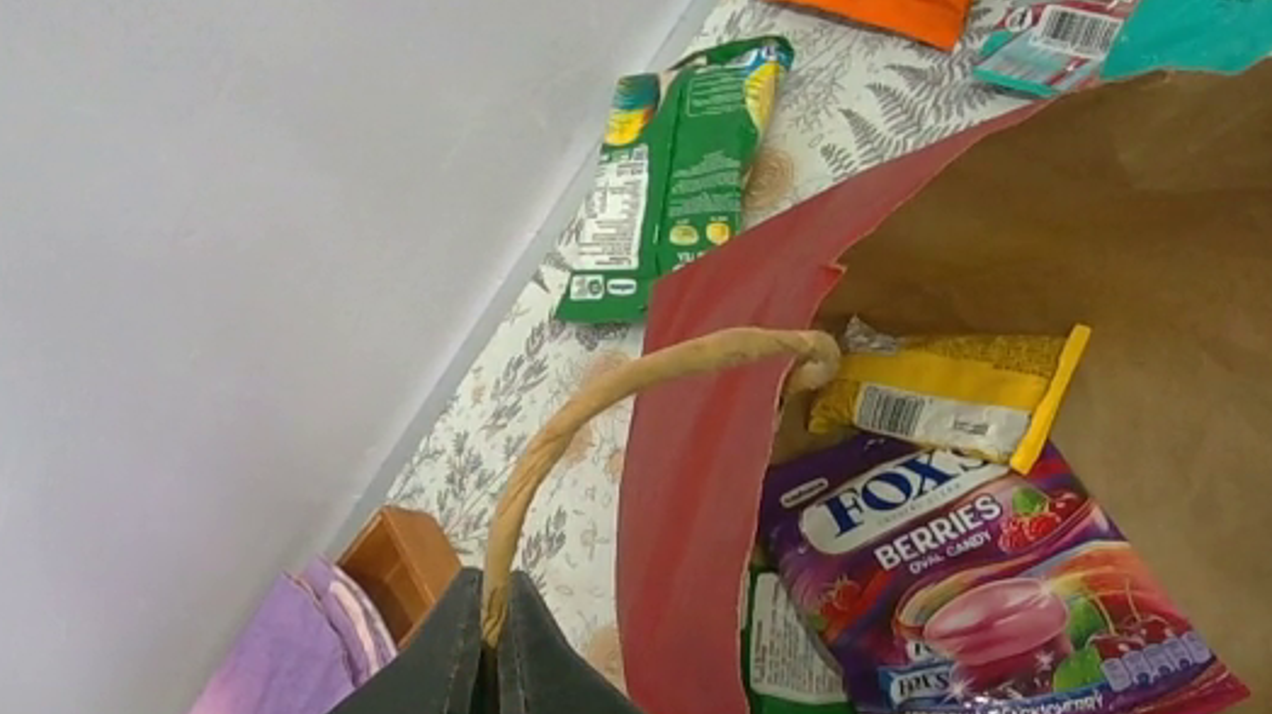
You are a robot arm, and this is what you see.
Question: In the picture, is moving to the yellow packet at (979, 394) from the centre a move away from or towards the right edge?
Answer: Towards.

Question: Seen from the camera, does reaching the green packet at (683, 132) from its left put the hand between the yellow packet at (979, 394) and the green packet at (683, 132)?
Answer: No.

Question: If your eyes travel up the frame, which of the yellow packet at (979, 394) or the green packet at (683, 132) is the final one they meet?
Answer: The green packet.

